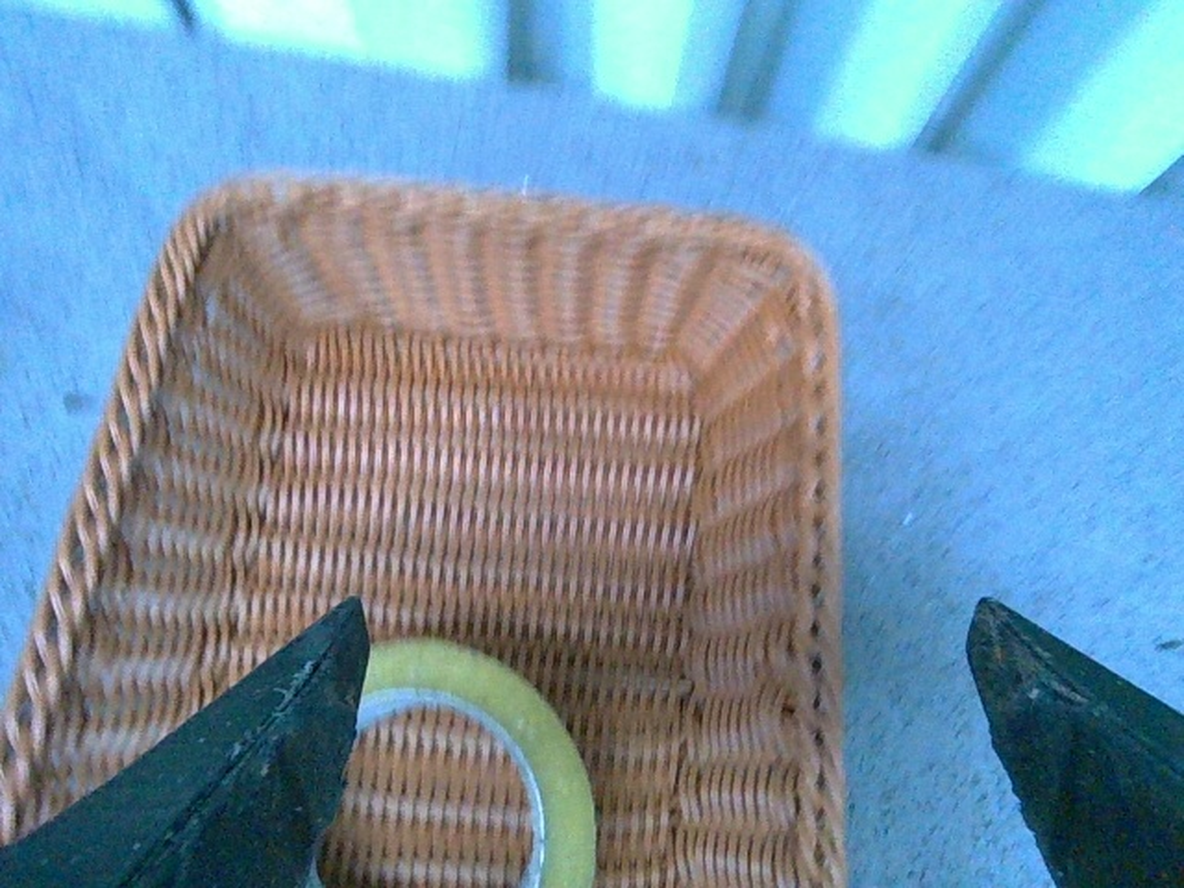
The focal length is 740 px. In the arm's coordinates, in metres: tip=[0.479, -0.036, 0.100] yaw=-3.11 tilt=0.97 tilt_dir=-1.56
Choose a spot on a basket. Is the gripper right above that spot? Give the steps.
Basket: pixel (537, 426)
Where the gripper would land: (593, 734)
Error right in the image: about -0.025 m
Error up in the image: about 0.117 m
Image right, in the arm's axes = (cos(yaw), sin(yaw)) = (cos(-3.11), sin(-3.11)) = (-1.000, -0.032)
Image up, in the arm's axes = (-sin(yaw), cos(yaw)) = (0.032, -1.000)
Move = error right * image right + error up * image up = -0.025 * (-1.000, -0.032) + 0.117 * (0.032, -1.000) = (0.029, -0.116) m
Goal = tip + move = (0.479, -0.036) + (0.029, -0.116) = (0.508, -0.152) m
Length of the move = sqrt(0.029^2 + (-0.116)^2) = 0.120 m
Lined up (within 0.02 m)? 0.120 >= 0.02, so no
